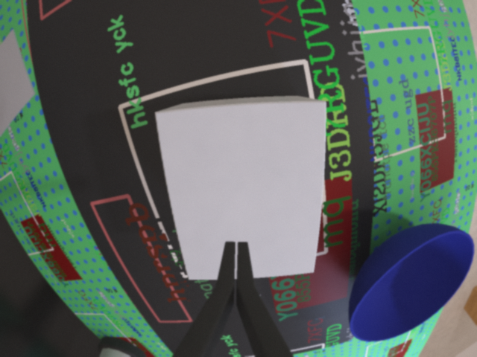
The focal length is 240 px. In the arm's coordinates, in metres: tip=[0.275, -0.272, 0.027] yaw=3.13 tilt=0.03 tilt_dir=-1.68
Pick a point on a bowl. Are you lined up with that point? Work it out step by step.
Bowl: at (408, 280)
Where the gripper would land: (237, 213)
Offset right in the picture ≈ 0.229 m
Offset up in the picture ≈ -0.139 m
Picture right, in the arm's axes = (cos(yaw), sin(yaw)) = (cos(3.13), sin(3.13)) = (-1.000, 0.012)
Picture up, in the arm's axes = (-sin(yaw), cos(yaw)) = (-0.012, -1.000)
Move = offset right * picture right + offset up * picture up = 0.229 * (-1.000, 0.012) + (-0.139) * (-0.012, -1.000) = (-0.227, 0.142) m
New position = tip + move = (0.275, -0.272) + (-0.227, 0.142) = (0.048, -0.130) m
Distance to move = sqrt((-0.227)^2 + 0.142^2) = 0.268 m
Lined up (within 0.02 m)? 0.268 >= 0.02, so no
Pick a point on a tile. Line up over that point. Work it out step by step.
Tile: at (13, 82)
Where the gripper would land: (237, 213)
Offset right in the picture ≈ -0.242 m
Offset up in the picture ≈ 0.100 m
Picture right, in the arm's axes = (cos(yaw), sin(yaw)) = (cos(3.13), sin(3.13)) = (-1.000, 0.012)
Picture up, in the arm's axes = (-sin(yaw), cos(yaw)) = (-0.012, -1.000)
Move = offset right * picture right + offset up * picture up = -0.242 * (-1.000, 0.012) + 0.100 * (-0.012, -1.000) = (0.241, -0.103) m
New position = tip + move = (0.275, -0.272) + (0.241, -0.103) = (0.516, -0.375) m
Distance to move = sqrt(0.241^2 + (-0.103)^2) = 0.262 m
Lined up to begin with (within 0.02 m)? 0.262 >= 0.02, so no
